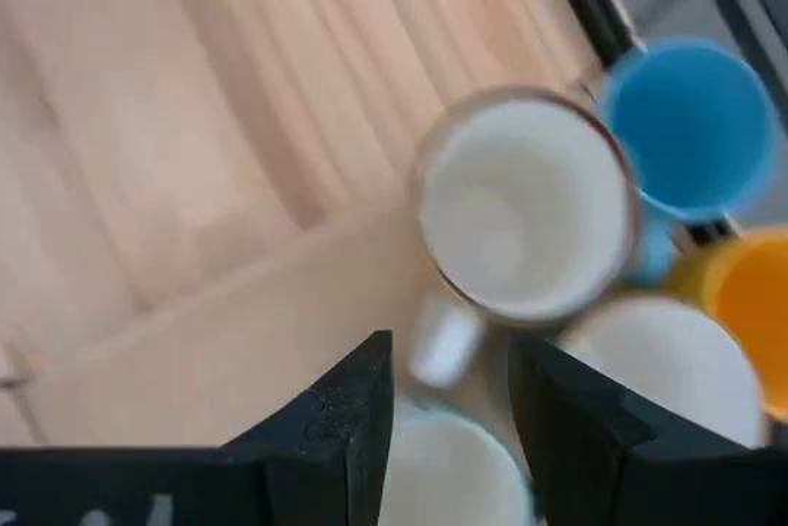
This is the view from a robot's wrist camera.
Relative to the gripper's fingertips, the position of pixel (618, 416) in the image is lower.
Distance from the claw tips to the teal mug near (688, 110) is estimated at 22.7 centimetres.
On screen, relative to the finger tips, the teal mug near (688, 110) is higher.
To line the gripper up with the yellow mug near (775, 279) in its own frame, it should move 17.5 centimetres to the right and 3.4 centimetres down.
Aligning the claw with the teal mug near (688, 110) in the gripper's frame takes 13.9 centimetres to the right and 4.6 centimetres up.
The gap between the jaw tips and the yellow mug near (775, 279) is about 21.8 centimetres.
